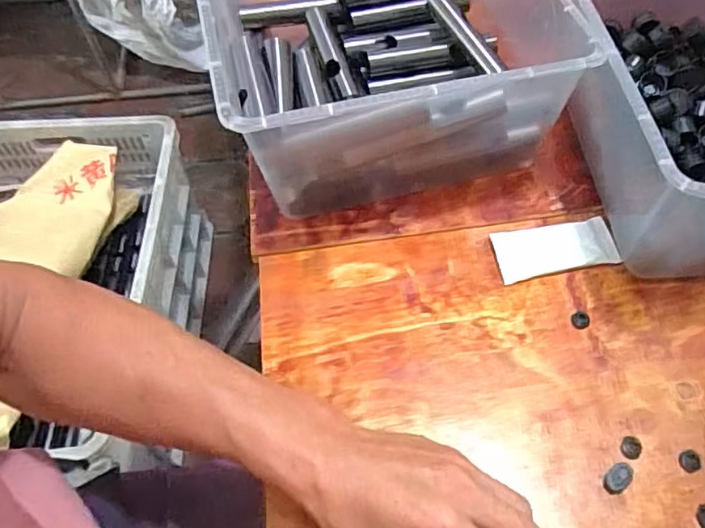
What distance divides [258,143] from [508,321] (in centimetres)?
24.1

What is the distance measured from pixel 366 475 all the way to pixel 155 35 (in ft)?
4.681

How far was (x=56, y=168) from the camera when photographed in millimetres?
1128

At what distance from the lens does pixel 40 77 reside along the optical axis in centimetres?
165.6

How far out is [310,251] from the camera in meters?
0.522

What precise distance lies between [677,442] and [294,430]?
26.8cm

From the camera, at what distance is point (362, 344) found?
1.541ft

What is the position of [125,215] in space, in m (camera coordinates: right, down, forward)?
(-0.409, -0.095, 1.171)

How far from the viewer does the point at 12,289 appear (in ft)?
1.299

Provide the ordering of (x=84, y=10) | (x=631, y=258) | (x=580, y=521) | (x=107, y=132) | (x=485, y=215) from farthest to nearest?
(x=84, y=10) → (x=107, y=132) → (x=485, y=215) → (x=631, y=258) → (x=580, y=521)

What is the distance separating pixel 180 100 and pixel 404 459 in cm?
142.6

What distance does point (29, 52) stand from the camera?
166.3cm

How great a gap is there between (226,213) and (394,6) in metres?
0.821

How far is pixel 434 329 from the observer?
18.59 inches

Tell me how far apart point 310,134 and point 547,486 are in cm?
30.8

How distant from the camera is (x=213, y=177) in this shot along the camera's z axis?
57.16 inches

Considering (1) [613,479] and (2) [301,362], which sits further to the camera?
(2) [301,362]

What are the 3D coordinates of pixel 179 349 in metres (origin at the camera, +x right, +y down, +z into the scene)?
(-0.104, 0.051, 0.396)

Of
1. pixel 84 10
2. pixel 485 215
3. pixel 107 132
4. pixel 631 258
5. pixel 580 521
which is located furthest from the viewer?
pixel 84 10

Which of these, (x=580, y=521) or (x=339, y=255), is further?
(x=339, y=255)

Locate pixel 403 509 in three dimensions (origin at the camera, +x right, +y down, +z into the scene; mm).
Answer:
(29, 128, 324)

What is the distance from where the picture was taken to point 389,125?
465mm

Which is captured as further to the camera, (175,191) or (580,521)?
(175,191)
